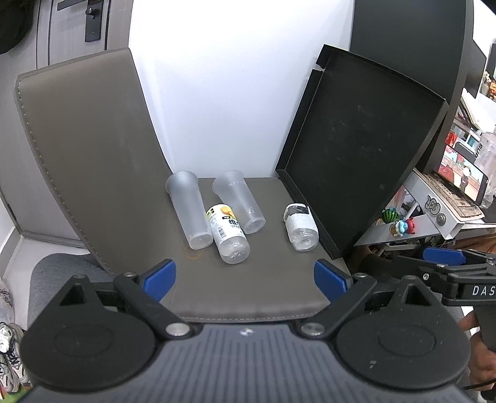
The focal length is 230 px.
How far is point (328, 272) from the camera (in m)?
0.110
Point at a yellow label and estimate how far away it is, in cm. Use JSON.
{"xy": [228, 232], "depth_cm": 45.1}
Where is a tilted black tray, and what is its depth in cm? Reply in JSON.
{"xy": [363, 149], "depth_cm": 44.4}
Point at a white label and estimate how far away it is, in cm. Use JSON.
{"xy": [299, 224], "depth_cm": 49.4}
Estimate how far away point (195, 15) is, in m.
0.401
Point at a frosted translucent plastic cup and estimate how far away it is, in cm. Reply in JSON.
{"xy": [188, 211], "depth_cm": 49.4}
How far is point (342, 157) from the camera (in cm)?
50.2
